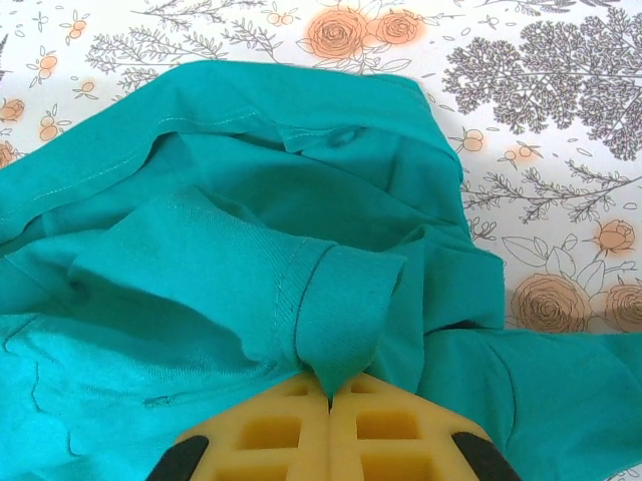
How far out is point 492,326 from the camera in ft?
0.552

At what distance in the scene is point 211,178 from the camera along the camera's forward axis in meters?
0.230

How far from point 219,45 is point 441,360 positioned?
0.828ft

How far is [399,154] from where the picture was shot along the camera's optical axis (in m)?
0.213

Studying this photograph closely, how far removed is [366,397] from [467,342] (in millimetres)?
98

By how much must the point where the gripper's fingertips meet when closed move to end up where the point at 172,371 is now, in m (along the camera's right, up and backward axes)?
(-0.045, -0.002, -0.020)

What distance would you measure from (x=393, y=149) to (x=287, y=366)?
0.155m

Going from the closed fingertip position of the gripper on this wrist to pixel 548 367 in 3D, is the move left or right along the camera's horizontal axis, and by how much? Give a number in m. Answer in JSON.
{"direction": "right", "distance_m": 0.089}

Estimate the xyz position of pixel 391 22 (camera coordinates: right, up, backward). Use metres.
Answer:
(0.046, 0.149, -0.265)

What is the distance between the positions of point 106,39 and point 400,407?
1.085ft

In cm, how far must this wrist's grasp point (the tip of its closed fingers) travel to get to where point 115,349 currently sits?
6.9

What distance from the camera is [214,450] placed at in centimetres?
6.0

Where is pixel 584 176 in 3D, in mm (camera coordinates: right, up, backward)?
(149, 36, -223)

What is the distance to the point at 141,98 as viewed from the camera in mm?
246

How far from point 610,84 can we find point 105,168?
0.314 metres

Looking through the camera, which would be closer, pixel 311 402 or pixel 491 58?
pixel 311 402

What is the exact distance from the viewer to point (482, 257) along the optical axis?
6.99 inches

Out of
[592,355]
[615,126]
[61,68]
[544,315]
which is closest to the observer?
[592,355]

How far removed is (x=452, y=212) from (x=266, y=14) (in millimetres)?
197

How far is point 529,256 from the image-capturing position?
0.214m

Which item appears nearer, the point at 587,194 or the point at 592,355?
the point at 592,355

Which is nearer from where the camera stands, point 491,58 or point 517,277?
point 517,277

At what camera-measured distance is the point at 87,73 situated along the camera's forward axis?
280mm

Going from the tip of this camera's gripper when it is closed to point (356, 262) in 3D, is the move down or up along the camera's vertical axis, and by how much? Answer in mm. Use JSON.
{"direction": "up", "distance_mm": 31}

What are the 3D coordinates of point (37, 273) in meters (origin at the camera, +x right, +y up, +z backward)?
(-0.136, -0.016, -0.184)

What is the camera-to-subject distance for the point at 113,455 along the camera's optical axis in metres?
0.138

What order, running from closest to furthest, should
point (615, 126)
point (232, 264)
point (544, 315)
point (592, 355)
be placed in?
point (232, 264), point (592, 355), point (544, 315), point (615, 126)
